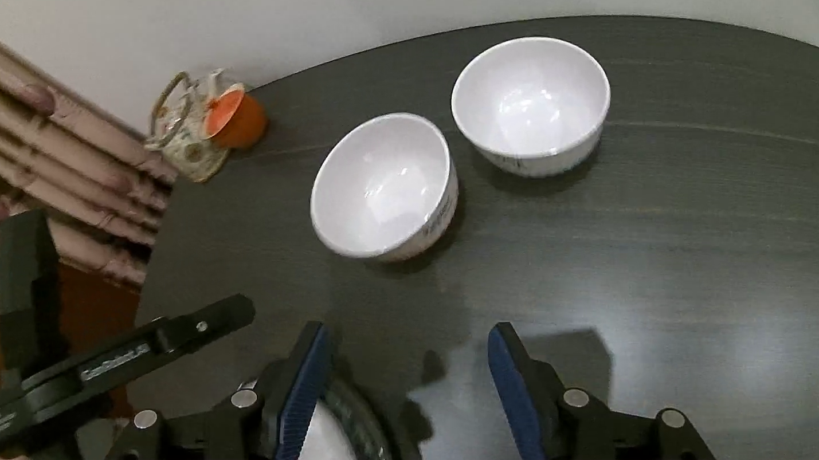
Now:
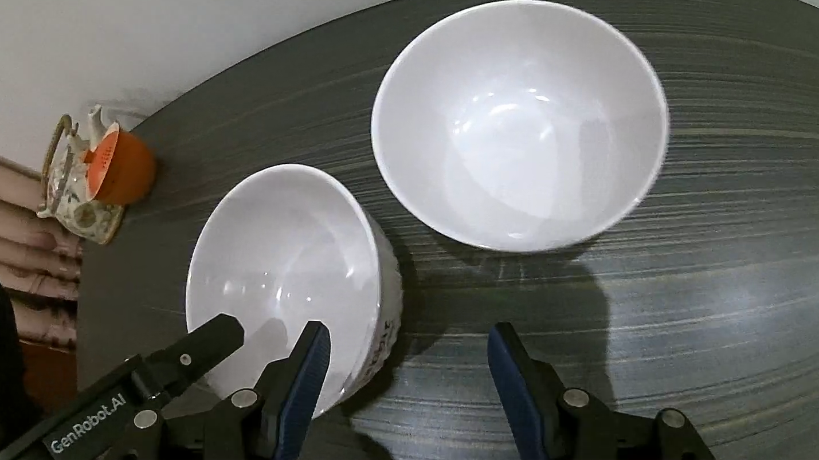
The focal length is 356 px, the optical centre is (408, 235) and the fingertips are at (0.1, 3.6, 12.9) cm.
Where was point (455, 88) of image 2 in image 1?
[501, 85]
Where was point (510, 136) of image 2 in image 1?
[532, 118]
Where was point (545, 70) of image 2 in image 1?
[555, 82]
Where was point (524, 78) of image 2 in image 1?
[542, 85]
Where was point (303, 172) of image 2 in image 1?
[410, 120]
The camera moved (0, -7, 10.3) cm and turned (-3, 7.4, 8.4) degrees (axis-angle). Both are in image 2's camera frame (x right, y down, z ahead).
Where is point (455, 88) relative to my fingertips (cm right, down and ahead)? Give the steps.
Same point in image 1: (501, 85)
Lens distortion: too large to triangulate
Estimated depth ≈ 15.4 cm
Right of the camera ≈ 2.2 cm
Down from the camera ≈ -6.8 cm
Offset = (right, down, depth) − fingertips = (2.2, -6.8, 15.4) − (0.1, 3.6, 12.9) = (2.1, -10.4, 2.5) cm
Would closing now pinch that exact spot? no
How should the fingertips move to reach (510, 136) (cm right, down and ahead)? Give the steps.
Same point in image 1: (532, 118)
Lens distortion: too large to triangulate
Estimated depth ≈ 16.5 cm
Right of the camera ≈ 5.0 cm
Down from the camera ≈ -4.8 cm
Offset = (right, down, depth) − fingertips = (5.0, -4.8, 16.5) − (0.1, 3.6, 12.9) = (4.9, -8.4, 3.6) cm
Would closing now pinch that exact spot? no
